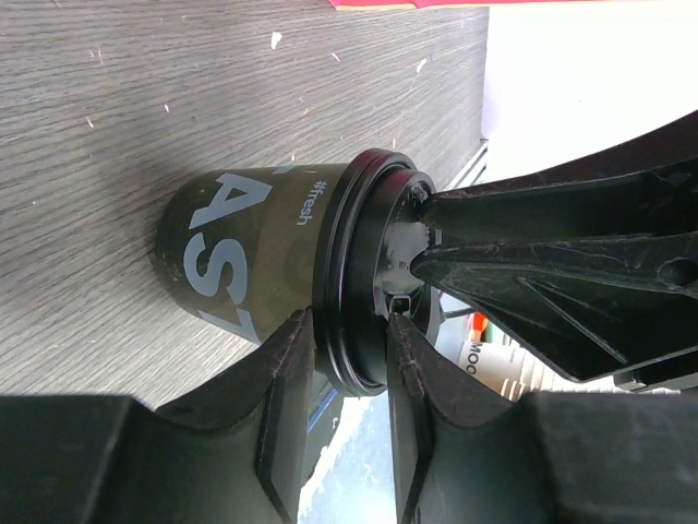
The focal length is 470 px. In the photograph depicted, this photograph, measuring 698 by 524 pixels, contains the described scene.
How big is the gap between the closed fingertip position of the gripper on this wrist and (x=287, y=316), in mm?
21

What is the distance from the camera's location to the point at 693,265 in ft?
0.42

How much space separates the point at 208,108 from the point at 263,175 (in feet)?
0.18

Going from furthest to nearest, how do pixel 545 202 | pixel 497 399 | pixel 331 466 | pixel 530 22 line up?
pixel 530 22, pixel 331 466, pixel 545 202, pixel 497 399

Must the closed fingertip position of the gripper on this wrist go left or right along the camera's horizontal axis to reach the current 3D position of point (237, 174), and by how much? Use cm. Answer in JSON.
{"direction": "left", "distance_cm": 4.5}

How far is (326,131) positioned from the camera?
1.001ft

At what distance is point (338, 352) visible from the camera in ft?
0.48

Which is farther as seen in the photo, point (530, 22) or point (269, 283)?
point (530, 22)

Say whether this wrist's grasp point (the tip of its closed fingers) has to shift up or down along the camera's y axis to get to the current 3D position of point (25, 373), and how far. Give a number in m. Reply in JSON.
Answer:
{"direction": "down", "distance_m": 0.018}

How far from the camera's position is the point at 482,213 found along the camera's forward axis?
0.18 m

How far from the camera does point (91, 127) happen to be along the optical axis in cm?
16.1

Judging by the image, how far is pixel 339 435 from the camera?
1.321ft

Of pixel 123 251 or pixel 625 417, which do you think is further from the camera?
pixel 123 251

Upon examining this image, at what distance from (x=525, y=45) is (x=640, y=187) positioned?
24.24 inches

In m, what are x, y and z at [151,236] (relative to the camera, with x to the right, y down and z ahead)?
(-0.081, -0.010, 0.192)

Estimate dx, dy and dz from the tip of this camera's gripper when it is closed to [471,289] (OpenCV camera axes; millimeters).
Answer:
(44, -9, 18)

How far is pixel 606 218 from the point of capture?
167mm

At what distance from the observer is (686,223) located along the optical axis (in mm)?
158

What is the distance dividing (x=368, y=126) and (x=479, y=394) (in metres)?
0.31

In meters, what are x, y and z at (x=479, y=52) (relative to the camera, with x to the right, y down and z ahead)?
(0.176, -0.282, 0.634)

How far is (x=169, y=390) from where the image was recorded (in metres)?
0.22

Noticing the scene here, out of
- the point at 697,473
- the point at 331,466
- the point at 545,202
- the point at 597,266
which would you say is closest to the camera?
the point at 697,473

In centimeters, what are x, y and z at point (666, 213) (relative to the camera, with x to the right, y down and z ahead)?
(11.0, -1.7, 16.0)

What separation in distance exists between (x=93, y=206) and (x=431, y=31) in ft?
1.27

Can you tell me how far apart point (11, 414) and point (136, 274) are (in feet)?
0.55

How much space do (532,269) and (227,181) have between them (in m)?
0.12

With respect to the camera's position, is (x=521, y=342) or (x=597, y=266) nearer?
(x=597, y=266)
